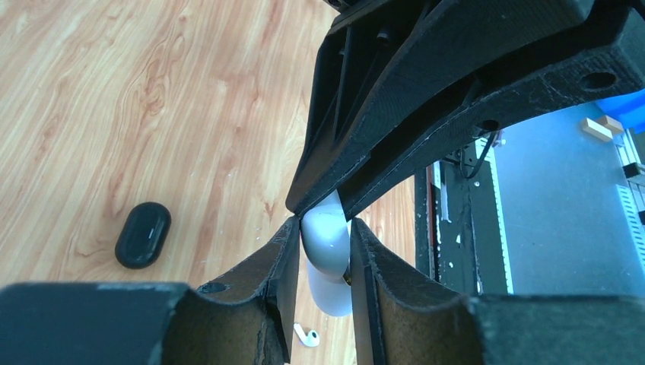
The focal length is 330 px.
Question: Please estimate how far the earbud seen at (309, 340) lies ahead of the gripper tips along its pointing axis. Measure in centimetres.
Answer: Roughly 1.1 cm

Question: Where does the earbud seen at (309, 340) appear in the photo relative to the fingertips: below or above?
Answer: Below

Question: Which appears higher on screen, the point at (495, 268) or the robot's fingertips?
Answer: The robot's fingertips

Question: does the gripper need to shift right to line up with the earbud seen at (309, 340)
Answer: No

